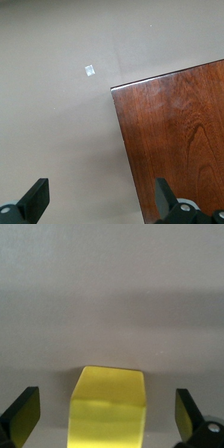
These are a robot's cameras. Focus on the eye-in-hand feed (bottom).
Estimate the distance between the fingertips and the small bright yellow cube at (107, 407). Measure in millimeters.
~17mm
